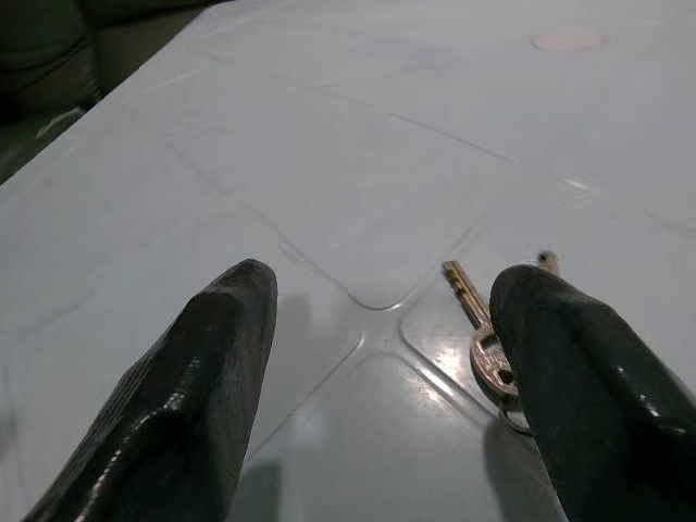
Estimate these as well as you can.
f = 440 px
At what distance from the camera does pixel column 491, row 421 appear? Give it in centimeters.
11.7
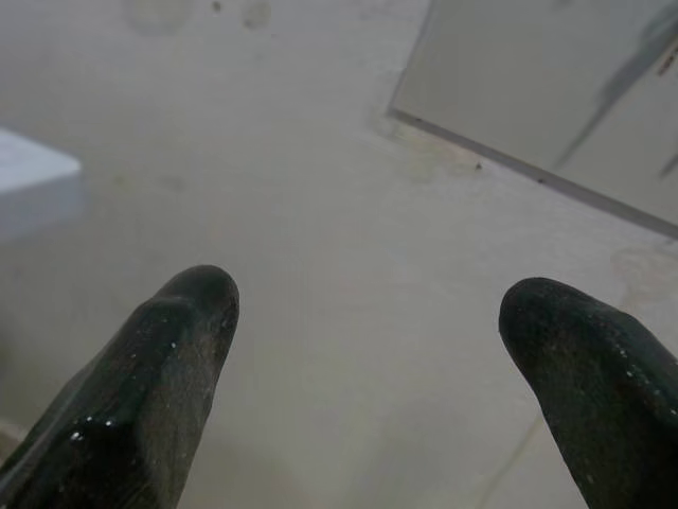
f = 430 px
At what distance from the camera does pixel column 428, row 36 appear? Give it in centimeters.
35.2
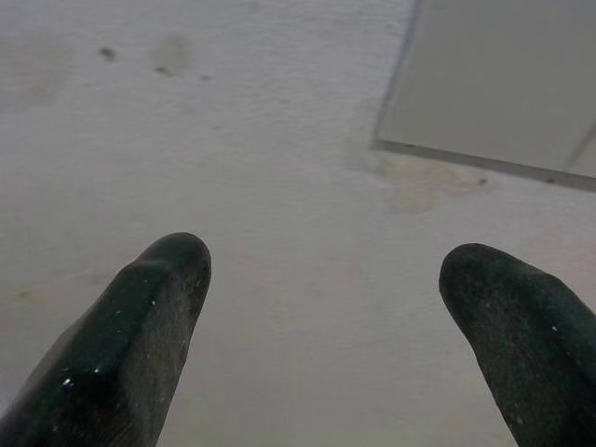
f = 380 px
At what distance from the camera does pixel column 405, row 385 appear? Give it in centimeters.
41.0
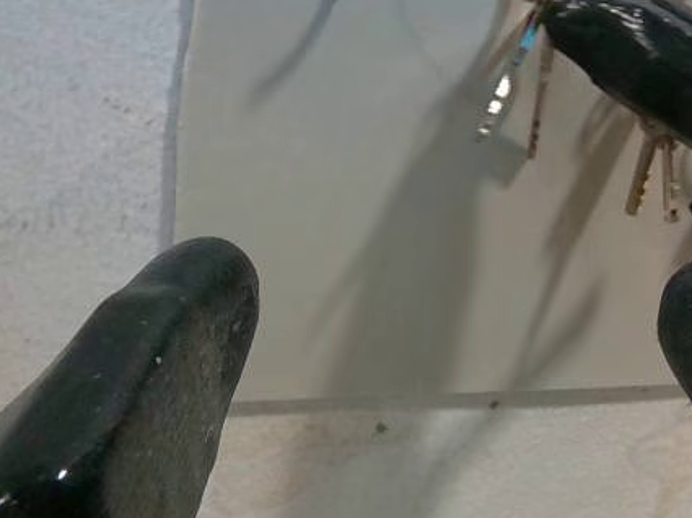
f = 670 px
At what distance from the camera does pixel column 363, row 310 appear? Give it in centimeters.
26.4
